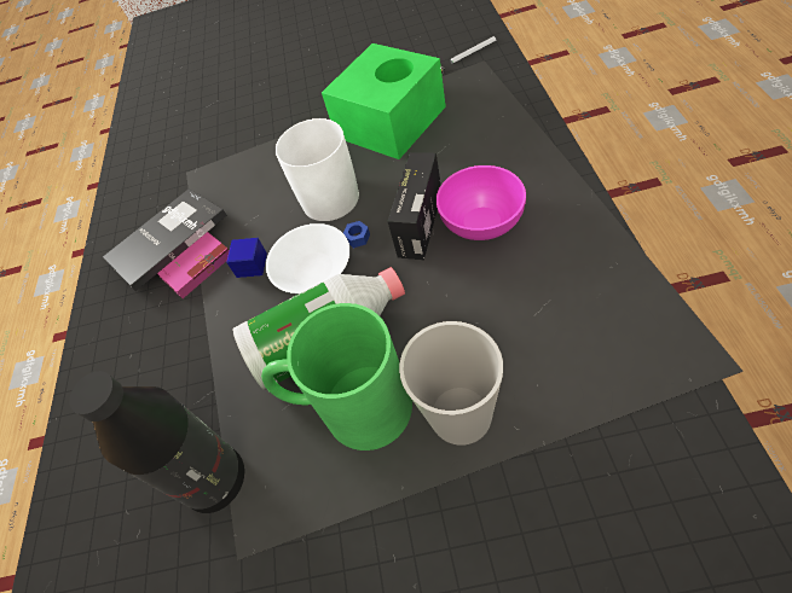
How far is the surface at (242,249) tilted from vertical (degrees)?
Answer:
90 deg
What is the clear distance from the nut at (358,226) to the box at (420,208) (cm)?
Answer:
4.0 centimetres
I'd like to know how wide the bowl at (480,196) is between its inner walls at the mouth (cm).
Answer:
8.6 centimetres
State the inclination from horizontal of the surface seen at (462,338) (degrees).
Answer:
83 deg
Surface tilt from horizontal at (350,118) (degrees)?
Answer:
90 deg
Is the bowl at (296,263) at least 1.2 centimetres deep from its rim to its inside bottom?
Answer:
yes
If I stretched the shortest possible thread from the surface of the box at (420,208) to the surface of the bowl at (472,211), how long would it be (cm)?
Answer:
0.7 centimetres
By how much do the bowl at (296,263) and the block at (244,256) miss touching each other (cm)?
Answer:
1.5 centimetres
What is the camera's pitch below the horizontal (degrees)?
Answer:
55 deg
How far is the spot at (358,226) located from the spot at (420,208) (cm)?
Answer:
9.7 centimetres
